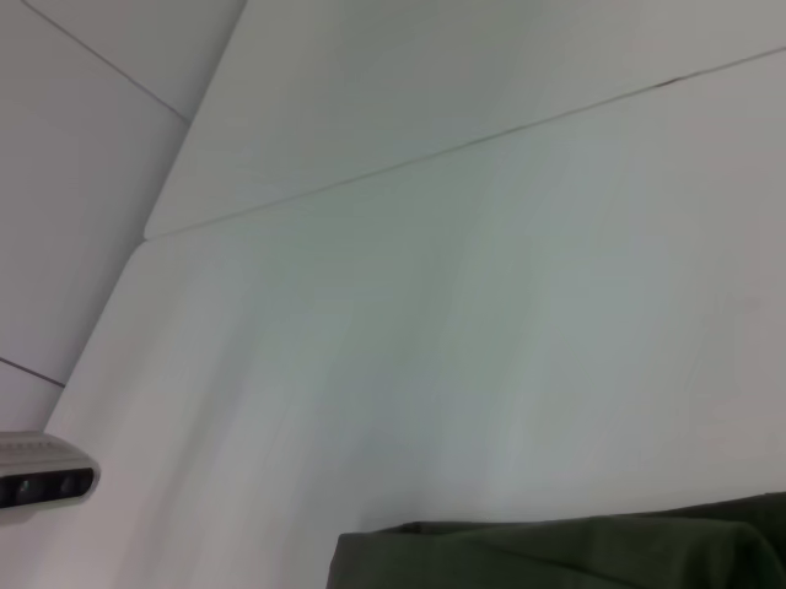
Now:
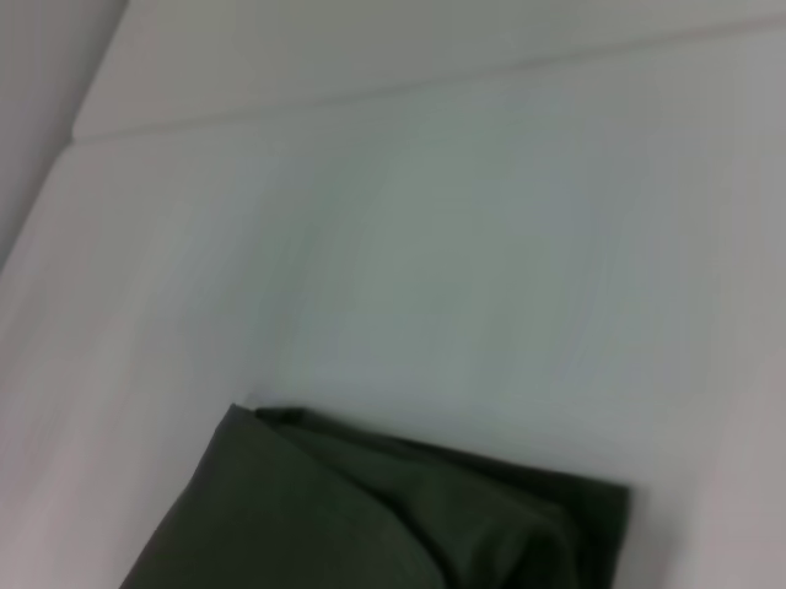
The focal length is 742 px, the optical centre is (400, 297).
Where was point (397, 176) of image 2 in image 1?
[380, 239]
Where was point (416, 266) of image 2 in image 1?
[390, 305]
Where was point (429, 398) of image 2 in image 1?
[393, 400]
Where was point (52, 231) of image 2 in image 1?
[126, 313]
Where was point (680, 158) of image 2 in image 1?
[569, 205]
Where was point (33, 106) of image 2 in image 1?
[115, 215]
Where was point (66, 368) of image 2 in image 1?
[132, 418]
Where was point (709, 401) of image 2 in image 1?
[576, 374]
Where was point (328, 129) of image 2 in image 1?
[334, 210]
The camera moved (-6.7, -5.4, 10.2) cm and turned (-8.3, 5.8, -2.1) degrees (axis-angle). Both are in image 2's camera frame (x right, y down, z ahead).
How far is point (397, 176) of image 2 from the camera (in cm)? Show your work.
Match in image 1: (380, 239)
Lens distortion: small
Without the rotation = (380, 239) rotated by (8.3, -5.8, 2.1) degrees = (307, 126)
Parallax in x = 307 − 397 = -90 px
Pixels from centre = 307 − 400 = -93 px
Depth = (focal length × move right − pixels from centre × move ahead) ÷ parallax = (742 × (-6.7) − (-93) × 10.2) ÷ (-90) = (-4971.4 − (-948.6)) ÷ (-90) = -4022.8 ÷ (-90) = 44.7 cm
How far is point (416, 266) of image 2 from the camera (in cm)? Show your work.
Match in image 1: (390, 305)
Lens distortion: small
Without the rotation = (390, 305) rotated by (8.3, -5.8, 2.1) degrees = (316, 195)
Parallax in x = 316 − 416 = -100 px
Pixels from centre = 316 − 400 = -84 px
Depth = (focal length × move right − pixels from centre × move ahead) ÷ parallax = (742 × (-6.7) − (-84) × 10.2) ÷ (-100) = (-4971.4 − (-856.8)) ÷ (-100) = -4114.6 ÷ (-100) = 41.1 cm
